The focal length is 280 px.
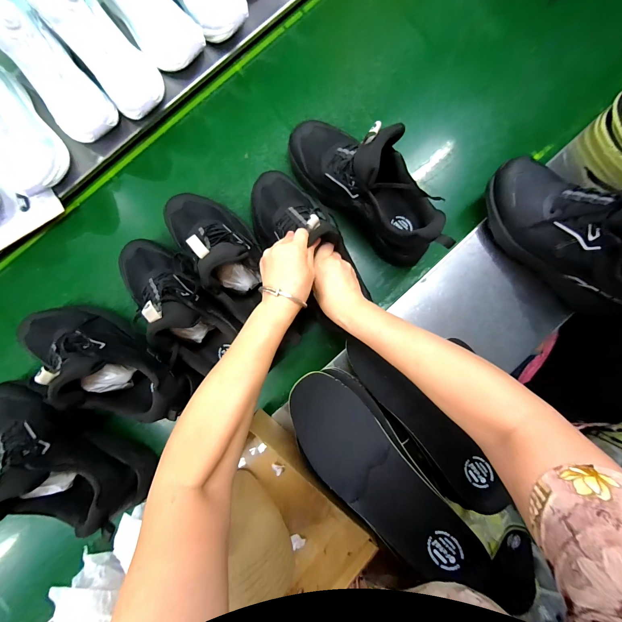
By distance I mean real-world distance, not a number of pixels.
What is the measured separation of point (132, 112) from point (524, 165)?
0.660 metres

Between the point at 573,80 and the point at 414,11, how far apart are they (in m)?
0.346

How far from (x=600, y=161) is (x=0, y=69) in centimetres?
108.6

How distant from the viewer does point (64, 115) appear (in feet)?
1.549

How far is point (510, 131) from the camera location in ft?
1.840

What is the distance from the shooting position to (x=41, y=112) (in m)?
0.508

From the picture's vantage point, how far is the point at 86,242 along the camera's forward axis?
1.776 feet

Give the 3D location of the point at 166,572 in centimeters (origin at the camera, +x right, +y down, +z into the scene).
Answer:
(-10.1, 18.3, 19.4)

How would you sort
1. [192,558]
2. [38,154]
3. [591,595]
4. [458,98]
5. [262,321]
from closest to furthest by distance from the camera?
[591,595] < [192,558] < [262,321] < [38,154] < [458,98]

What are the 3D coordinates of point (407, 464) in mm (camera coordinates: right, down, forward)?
(116, 185, 334)

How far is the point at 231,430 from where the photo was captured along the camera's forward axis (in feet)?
0.908

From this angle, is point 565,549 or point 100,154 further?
point 100,154

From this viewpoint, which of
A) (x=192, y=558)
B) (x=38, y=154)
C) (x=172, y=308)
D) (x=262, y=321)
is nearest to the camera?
(x=192, y=558)

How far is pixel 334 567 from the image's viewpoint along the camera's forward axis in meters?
0.433

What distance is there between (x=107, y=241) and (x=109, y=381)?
0.286m

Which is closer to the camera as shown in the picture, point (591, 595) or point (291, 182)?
point (591, 595)

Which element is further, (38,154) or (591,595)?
(38,154)

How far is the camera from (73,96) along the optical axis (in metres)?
0.464

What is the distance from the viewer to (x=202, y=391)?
295 mm

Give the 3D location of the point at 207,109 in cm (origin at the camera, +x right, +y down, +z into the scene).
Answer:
(-20.9, -40.6, 55.9)

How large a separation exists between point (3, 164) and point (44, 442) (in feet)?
1.501

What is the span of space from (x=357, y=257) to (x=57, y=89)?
0.572m

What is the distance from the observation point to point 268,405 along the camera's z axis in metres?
0.531
